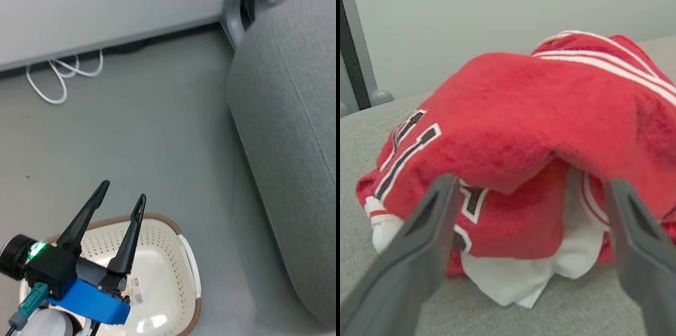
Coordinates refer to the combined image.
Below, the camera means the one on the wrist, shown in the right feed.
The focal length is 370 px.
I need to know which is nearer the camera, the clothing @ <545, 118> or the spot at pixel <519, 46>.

The clothing @ <545, 118>

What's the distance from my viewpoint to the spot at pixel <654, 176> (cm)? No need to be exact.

17 cm

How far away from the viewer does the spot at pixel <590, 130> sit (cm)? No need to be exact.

14 cm

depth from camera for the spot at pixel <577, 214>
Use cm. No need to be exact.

19 cm

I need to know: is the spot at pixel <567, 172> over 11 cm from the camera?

Yep

